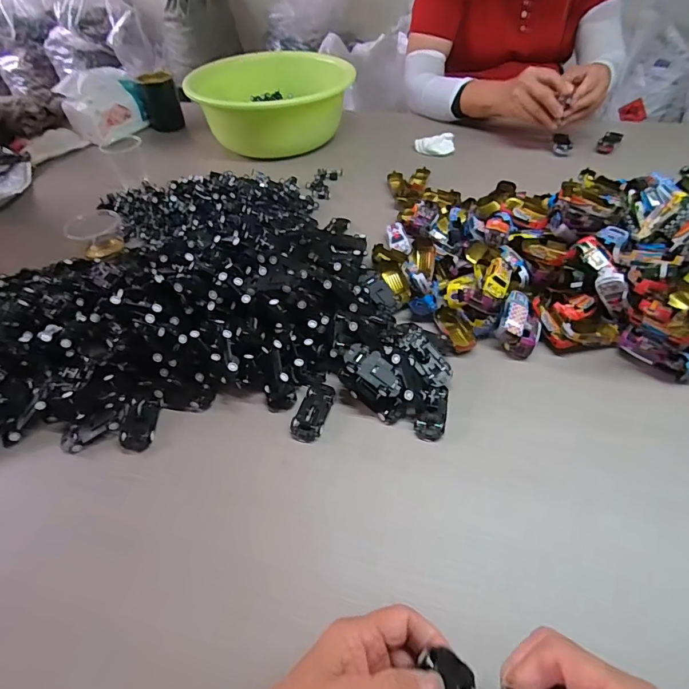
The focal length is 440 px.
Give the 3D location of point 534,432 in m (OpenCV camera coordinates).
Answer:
(0.189, 0.088, 0.435)

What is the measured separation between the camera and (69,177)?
29.99 inches

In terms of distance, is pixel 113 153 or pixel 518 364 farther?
pixel 113 153

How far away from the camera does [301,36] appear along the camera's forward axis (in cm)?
206.6

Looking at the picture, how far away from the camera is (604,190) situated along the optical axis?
1.924 ft

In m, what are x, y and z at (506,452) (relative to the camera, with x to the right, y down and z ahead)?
(0.155, 0.104, 0.420)

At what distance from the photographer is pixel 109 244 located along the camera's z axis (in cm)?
59.5

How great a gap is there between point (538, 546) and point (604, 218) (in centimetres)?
37.7

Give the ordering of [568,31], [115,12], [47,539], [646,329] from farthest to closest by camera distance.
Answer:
[115,12], [568,31], [646,329], [47,539]

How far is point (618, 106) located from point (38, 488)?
8.355 feet

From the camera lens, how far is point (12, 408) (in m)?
0.437

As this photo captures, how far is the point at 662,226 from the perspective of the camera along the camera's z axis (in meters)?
0.479

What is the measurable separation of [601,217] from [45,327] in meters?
0.624

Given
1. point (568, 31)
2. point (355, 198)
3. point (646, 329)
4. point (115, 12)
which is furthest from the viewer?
point (115, 12)

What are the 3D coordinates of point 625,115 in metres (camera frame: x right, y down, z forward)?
(1.302, -1.060, 2.028)

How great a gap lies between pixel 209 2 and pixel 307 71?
5.385 feet

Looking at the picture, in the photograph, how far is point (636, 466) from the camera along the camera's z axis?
1.329 feet

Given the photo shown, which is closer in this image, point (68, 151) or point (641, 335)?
point (641, 335)

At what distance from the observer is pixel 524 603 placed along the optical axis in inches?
14.20

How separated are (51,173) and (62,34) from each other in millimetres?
1985

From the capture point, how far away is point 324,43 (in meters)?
1.900

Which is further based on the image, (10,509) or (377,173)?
(377,173)

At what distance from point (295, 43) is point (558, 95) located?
1.776m
